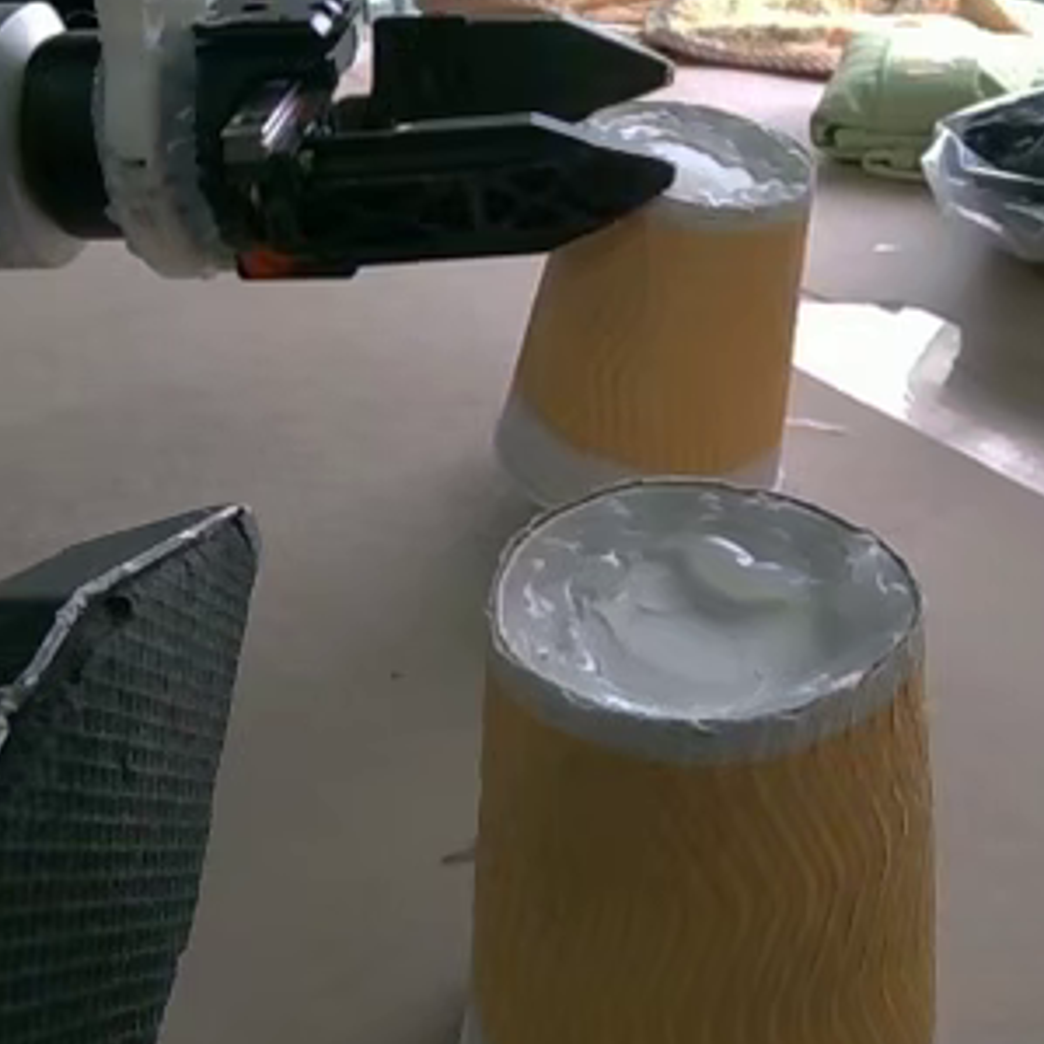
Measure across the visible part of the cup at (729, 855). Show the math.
True size ≈ 5.8 cm
Opposite edges: (480, 855), (930, 855)
Size in the image = 930 - 480 = 450 px
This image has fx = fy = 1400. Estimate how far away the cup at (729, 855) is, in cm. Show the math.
Depth = focal length × true size / size in the image = 1400 × 5.8 / 450 = 18.0 cm
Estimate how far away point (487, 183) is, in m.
0.284
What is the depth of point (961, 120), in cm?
44.7
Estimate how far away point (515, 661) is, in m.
0.168
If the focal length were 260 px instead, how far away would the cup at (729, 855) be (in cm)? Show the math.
Depth = focal length × true size / size in the image = 260 × 5.8 / 450 = 3.4 cm
